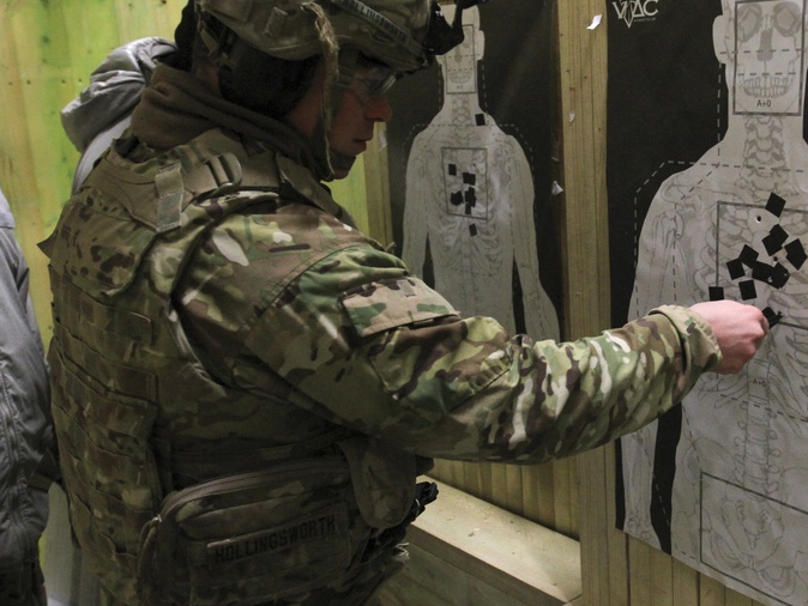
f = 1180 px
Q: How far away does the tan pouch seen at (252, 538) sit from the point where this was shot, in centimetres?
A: The camera is 123 cm from the tan pouch seen at (252, 538).
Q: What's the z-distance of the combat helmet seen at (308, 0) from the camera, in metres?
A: 1.21 m, roughly.
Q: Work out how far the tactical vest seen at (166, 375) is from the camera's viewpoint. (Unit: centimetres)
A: It's 118 cm away.
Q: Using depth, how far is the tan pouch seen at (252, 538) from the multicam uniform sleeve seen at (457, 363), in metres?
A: That's roughly 0.29 m.
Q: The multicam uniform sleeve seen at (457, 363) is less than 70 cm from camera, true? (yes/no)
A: no
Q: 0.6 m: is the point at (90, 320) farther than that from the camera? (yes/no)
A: yes
